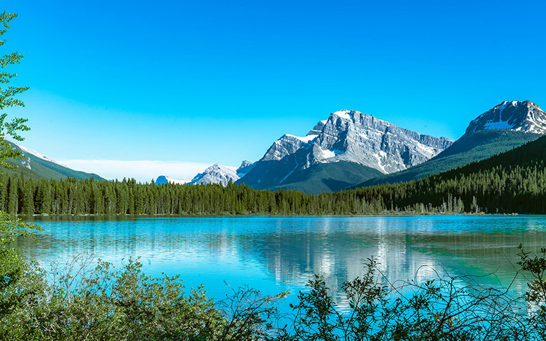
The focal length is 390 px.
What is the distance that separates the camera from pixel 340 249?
42.7m

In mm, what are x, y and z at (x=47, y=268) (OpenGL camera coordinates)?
(-15446, -6689, -25765)

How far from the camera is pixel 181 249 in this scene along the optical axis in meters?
43.1

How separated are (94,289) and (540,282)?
10.4 meters

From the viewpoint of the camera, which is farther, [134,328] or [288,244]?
[288,244]

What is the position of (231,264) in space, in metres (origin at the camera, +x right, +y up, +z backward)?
(-3.62, -8.17, -33.41)

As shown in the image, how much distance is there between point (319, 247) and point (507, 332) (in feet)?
130

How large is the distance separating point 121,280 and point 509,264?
28880 mm

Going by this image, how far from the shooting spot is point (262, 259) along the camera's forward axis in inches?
1416

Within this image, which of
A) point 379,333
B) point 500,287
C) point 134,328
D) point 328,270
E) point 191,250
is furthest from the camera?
point 191,250

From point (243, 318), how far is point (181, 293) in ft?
11.7

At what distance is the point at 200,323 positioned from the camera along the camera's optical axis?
26.6 feet

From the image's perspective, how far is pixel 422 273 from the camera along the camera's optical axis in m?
27.5

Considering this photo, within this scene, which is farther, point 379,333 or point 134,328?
point 134,328

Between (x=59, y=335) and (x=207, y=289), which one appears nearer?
(x=59, y=335)

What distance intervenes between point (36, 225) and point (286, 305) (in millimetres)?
11512

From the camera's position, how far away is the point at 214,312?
28.9ft

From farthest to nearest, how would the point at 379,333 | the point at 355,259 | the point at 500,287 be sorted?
the point at 355,259 > the point at 500,287 > the point at 379,333

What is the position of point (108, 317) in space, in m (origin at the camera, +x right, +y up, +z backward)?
(-4.08, -3.65, -9.37)

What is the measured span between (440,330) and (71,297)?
1010cm

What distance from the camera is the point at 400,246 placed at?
152 ft

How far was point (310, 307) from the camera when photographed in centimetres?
650

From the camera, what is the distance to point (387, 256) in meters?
37.8
